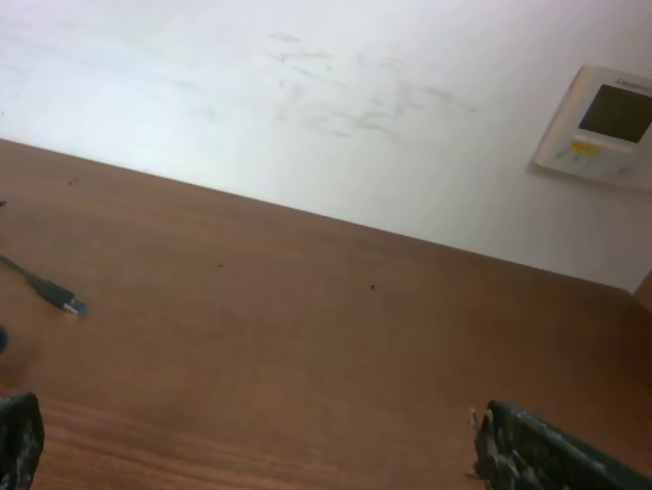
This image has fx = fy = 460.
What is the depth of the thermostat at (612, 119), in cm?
53.2
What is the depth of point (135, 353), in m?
0.33
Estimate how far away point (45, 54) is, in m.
0.55
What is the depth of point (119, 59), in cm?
55.0
